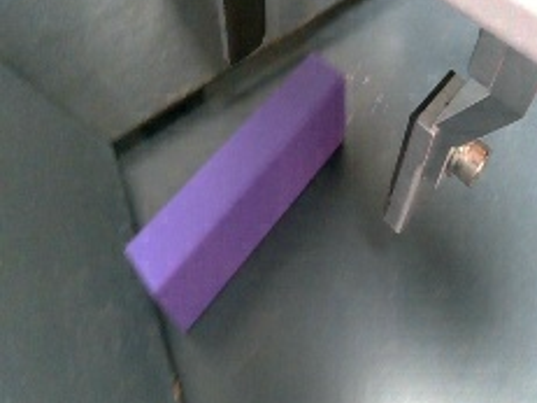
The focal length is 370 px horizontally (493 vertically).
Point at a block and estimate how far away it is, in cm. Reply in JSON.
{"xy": [194, 248], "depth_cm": 12.8}
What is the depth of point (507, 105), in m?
0.096
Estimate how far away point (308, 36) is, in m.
0.220
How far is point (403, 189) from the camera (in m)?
0.131
